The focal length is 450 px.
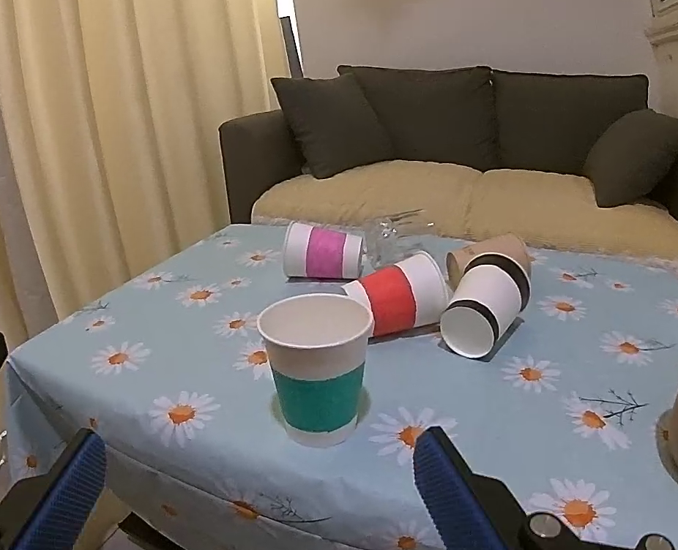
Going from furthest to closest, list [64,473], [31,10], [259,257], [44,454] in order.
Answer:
[31,10]
[259,257]
[44,454]
[64,473]

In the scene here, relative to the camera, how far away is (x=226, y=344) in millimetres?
439

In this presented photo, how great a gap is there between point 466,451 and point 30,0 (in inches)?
46.59

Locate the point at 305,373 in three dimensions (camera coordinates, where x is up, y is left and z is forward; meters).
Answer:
(-0.059, 0.020, 0.268)

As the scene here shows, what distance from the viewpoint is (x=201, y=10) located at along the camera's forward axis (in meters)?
1.256

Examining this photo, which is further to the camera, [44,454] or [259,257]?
[259,257]

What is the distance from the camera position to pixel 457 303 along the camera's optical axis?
38.8 centimetres

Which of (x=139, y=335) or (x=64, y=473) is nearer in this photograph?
(x=64, y=473)

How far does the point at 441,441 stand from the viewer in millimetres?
105

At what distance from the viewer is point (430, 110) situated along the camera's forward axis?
1.376 m

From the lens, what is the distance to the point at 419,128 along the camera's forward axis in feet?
4.591

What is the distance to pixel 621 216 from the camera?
2.855ft

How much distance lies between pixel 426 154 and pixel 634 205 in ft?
2.279

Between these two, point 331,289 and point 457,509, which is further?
point 331,289

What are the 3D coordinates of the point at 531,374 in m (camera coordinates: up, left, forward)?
(-0.083, -0.173, 0.366)

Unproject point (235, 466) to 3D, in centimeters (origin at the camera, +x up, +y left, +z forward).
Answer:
(-13.8, 7.2, 29.7)

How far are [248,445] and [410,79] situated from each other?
1.369 m

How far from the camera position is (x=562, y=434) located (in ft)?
0.963

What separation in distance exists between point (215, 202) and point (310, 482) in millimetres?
1284

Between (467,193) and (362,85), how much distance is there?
1.949ft

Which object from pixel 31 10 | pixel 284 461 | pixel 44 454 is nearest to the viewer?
pixel 284 461

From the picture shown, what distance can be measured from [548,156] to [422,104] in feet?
1.417

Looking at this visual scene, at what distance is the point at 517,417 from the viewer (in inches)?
12.46
